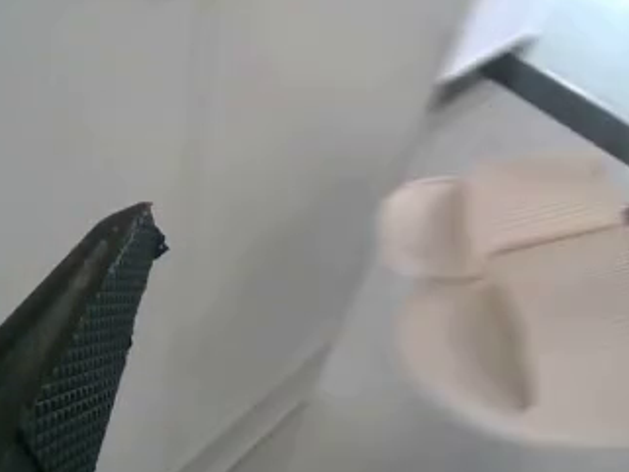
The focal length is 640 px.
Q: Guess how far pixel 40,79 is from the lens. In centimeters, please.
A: 20.8
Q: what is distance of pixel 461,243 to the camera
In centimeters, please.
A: 34.5
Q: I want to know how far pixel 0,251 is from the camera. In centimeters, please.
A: 23.9
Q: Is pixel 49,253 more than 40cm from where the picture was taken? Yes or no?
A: No
